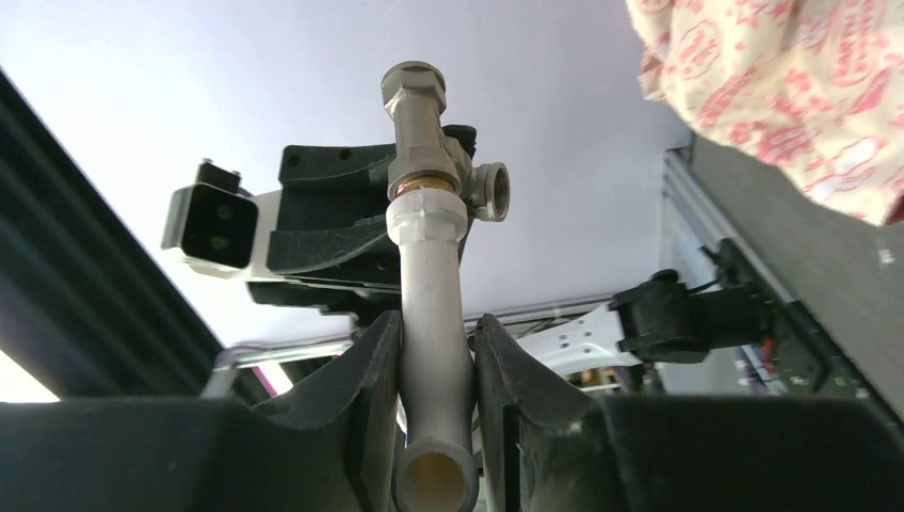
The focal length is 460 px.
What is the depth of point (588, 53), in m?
0.626
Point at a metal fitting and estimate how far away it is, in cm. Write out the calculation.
Pixel: (490, 192)
Edge pixels: (489, 164), (489, 221)
Size in the image = 221 - 164 = 57 px
Actual size: about 2.3 cm
Depth = focal length * actual size / size in the image = 460 * 2.3 / 57 = 18.6 cm
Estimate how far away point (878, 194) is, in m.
0.270
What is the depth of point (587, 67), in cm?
63.7
